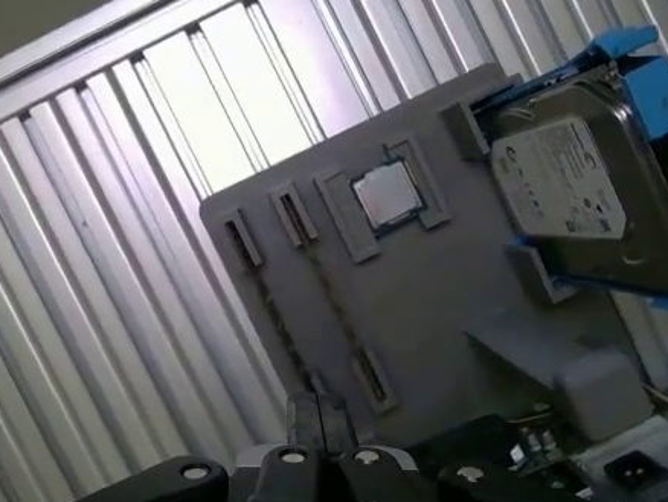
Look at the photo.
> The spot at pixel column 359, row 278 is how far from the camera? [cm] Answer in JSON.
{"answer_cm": 37.4}
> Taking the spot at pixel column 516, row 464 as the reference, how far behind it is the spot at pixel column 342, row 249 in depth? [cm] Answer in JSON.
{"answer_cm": 5.4}
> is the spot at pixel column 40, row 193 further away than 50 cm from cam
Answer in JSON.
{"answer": false}
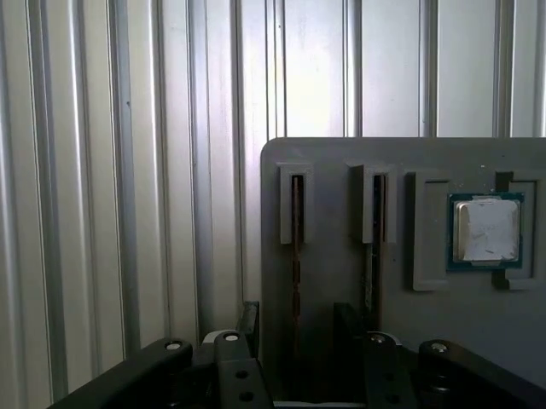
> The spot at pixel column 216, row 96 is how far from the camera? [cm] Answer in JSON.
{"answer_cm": 17.1}
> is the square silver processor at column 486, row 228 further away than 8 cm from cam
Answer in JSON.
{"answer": true}
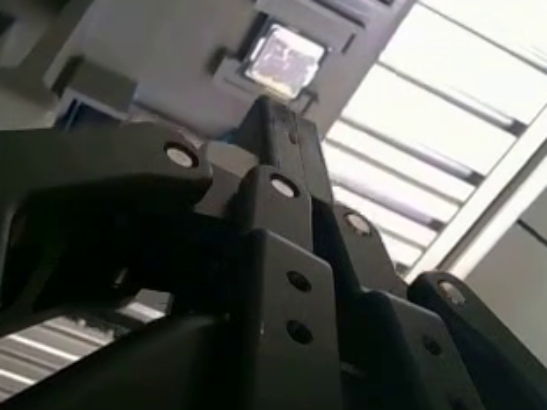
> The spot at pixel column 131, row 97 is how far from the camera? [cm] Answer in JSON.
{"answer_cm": 35.7}
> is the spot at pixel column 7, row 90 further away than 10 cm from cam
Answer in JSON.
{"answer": true}
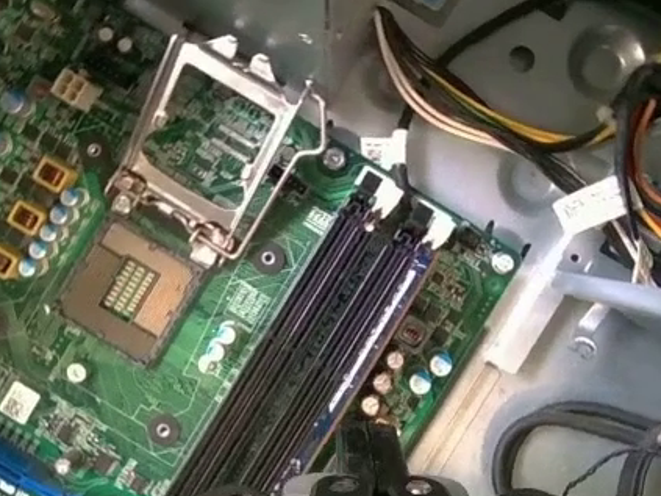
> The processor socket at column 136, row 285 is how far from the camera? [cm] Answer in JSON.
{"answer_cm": 22.4}
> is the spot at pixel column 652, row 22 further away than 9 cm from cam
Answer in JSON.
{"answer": true}
